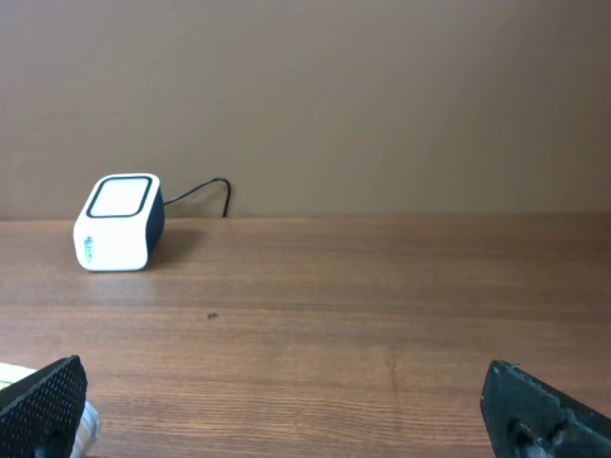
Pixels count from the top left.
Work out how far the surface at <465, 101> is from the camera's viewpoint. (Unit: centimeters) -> The distance from the camera to the surface at <465, 101> is 55.8 centimeters.
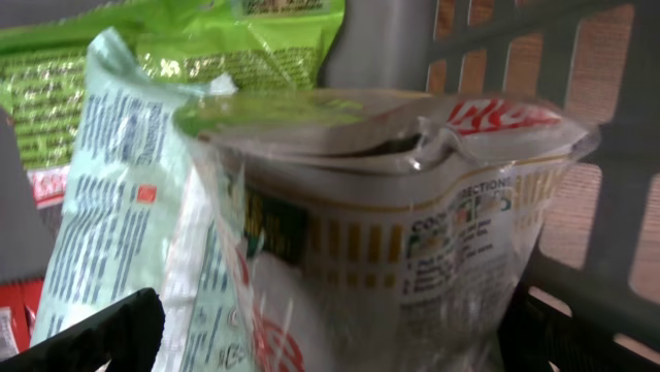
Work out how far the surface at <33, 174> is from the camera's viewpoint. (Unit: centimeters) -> The distance from the camera to the surface at <33, 174> is 14.4 centimeters.
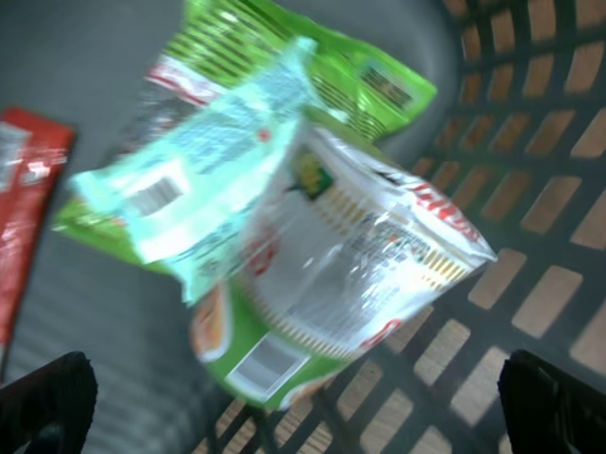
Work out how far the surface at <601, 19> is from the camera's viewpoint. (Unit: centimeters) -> The distance from the camera to the surface at <601, 19> is 17.7 centimeters.
